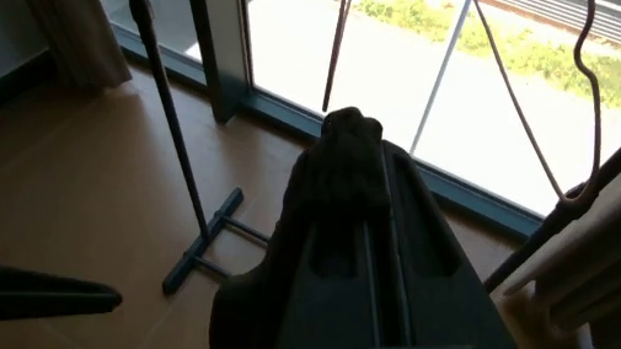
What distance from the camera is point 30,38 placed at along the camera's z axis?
154.0 centimetres

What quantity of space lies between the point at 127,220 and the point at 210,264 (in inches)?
12.65

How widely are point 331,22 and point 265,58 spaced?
36.7 centimetres

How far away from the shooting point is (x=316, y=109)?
155.8 centimetres

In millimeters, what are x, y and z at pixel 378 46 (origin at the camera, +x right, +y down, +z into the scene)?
(208, -394, 1197)

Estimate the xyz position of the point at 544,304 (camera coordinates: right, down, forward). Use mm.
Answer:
(715, 398, 1159)

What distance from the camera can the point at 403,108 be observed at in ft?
4.347

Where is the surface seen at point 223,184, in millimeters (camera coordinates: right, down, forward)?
(-307, 37, 1432)

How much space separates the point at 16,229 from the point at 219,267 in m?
0.646

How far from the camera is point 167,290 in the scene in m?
1.208

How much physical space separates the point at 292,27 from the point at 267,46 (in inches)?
6.20

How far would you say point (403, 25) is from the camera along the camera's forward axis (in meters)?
1.100

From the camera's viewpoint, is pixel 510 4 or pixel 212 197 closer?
pixel 510 4

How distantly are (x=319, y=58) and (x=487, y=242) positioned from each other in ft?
2.817

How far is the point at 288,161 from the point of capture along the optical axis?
58.44 inches

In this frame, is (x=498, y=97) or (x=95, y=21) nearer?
(x=498, y=97)

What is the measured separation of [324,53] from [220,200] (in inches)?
24.31

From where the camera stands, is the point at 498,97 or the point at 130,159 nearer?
the point at 498,97

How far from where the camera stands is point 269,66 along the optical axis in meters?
1.525

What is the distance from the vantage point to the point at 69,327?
1.137 meters

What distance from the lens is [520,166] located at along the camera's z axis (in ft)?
4.073
